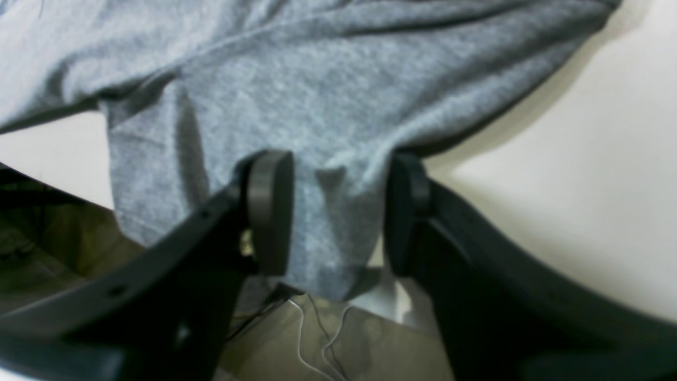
The spot at pixel (410,173) appears at a camera distance of 3 inches.
The spot at pixel (366,34) appears at a camera distance of 5 inches.
The spot at pixel (625,148) appears at a camera distance of 4 inches.
The spot at pixel (427,322) appears at a camera distance of 5 inches.
The spot at pixel (548,113) appears at a camera distance of 4 inches.
